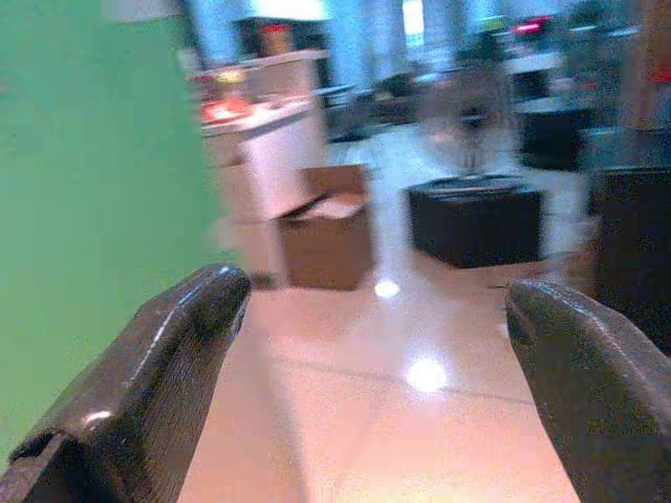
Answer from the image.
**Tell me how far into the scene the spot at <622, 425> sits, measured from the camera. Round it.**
That's 6 centimetres.

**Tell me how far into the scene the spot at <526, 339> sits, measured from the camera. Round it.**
That's 9 centimetres.

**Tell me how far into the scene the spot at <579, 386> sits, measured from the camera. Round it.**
That's 7 centimetres.

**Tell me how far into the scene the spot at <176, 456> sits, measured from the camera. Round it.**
That's 7 centimetres.

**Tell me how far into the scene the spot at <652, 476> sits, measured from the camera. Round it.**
That's 6 centimetres.

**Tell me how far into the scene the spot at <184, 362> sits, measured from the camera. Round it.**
That's 7 centimetres.

